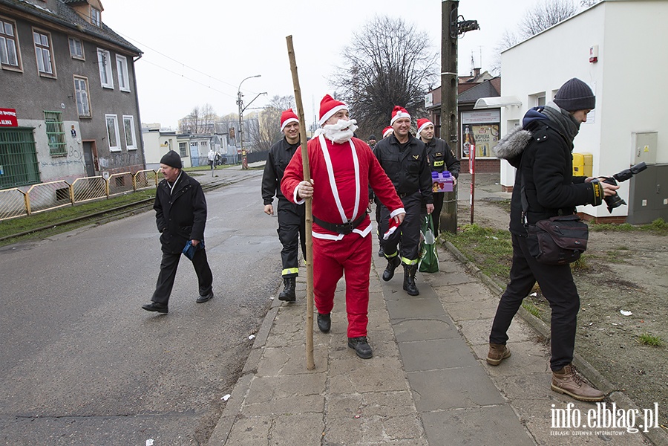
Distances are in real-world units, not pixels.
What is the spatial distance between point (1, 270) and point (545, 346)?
845 centimetres

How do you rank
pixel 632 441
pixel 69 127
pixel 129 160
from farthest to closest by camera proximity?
pixel 129 160 → pixel 69 127 → pixel 632 441

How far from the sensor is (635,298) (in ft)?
17.4

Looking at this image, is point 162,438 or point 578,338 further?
point 578,338

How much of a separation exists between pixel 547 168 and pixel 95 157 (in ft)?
80.5

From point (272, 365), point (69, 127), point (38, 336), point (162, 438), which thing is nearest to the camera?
point (162, 438)

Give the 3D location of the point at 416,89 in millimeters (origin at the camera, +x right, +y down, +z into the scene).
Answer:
(6466, -10504, 39844)

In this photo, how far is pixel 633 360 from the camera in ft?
12.5

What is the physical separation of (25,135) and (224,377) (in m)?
18.8

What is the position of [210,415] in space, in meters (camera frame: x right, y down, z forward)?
(-0.88, 1.37, 3.60)

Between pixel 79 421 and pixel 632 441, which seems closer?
pixel 632 441

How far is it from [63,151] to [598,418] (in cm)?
2267

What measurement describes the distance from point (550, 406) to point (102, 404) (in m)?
3.19

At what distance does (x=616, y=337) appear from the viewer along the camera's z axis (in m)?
4.27

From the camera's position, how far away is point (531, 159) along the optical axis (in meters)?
3.30

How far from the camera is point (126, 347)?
16.2 feet

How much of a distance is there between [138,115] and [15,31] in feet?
33.2

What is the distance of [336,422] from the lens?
321 cm

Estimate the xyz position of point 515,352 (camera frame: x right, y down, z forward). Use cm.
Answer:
(144, 103, 402)

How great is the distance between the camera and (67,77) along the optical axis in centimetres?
2178

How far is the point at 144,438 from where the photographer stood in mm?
3342

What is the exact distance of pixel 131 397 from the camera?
3.93 meters

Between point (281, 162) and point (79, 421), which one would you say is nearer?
point (79, 421)
